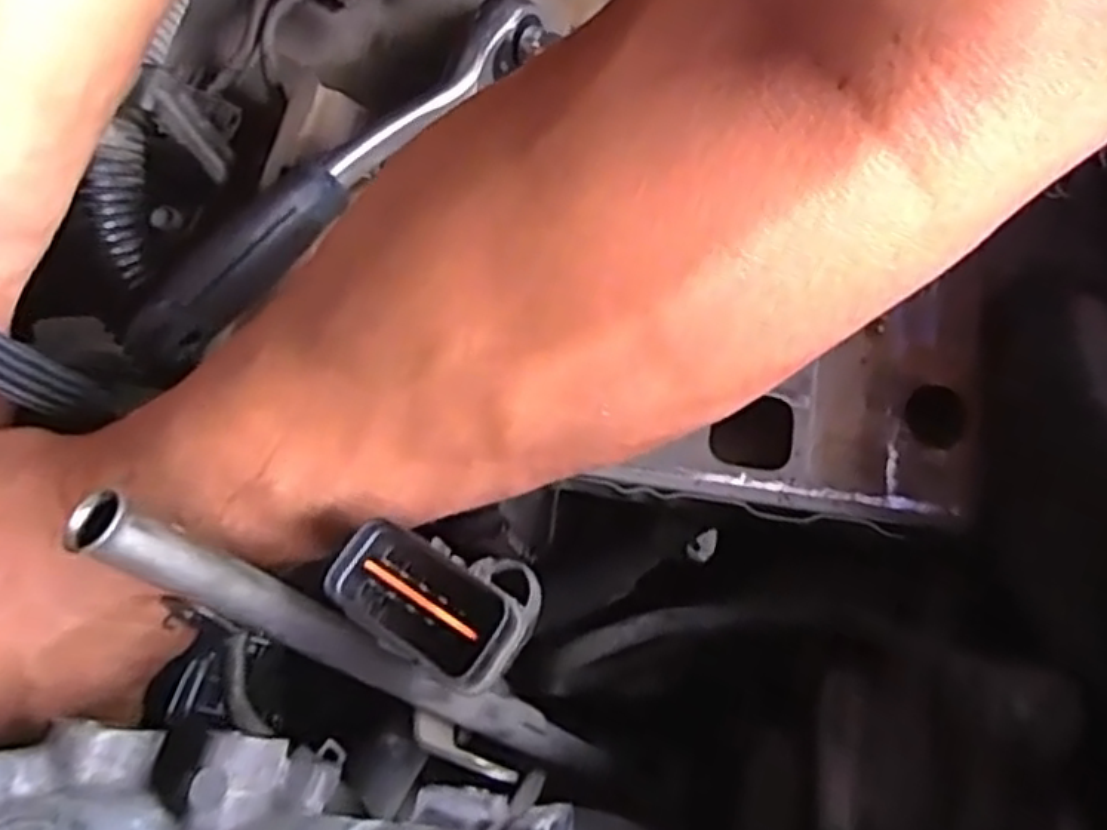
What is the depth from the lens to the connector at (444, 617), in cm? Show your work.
Opposite edges: (343, 546), (523, 646)
Physical size across the view: about 4.8 cm
Apparent size = sqrt((523 - 343)^2 + (646 - 546)^2) = 206 px
Focal length: about 890 px
Depth = focal length * physical size / apparent size = 890 * 4.8 / 206 = 20.7 cm
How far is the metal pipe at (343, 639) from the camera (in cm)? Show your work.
Opposite edges: (72, 511), (605, 769)
Physical size across the view: about 17.0 cm
Apparent size = sqrt((605 - 72)^2 + (769 - 511)^2) = 592 px
Depth = focal length * physical size / apparent size = 890 * 17.0 / 592 = 25.6 cm
